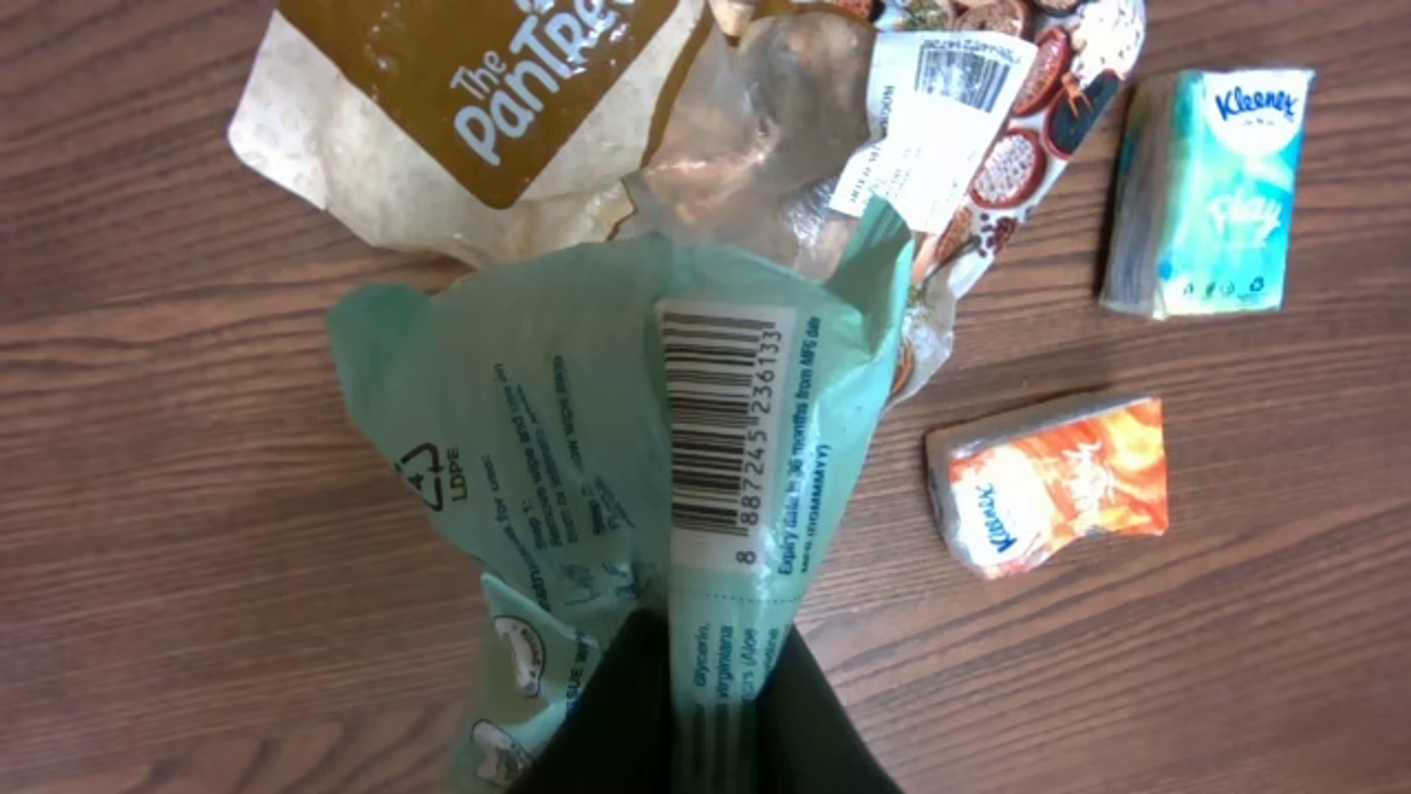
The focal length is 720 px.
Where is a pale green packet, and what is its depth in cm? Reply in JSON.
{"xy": [516, 395], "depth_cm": 9.8}
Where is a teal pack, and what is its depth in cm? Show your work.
Position in the image: (1213, 146)
Endpoints: (1190, 314), (1222, 74)
Apparent size = √((1222 − 1190)² + (314 − 74)²) = 242 px
Real size ≈ 7.2 cm
Depth = focal length × real size / apparent size = 720 × 7.2 / 242 = 21.4 cm
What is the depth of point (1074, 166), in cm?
24.1
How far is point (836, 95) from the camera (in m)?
0.171
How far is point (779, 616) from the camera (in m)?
0.079
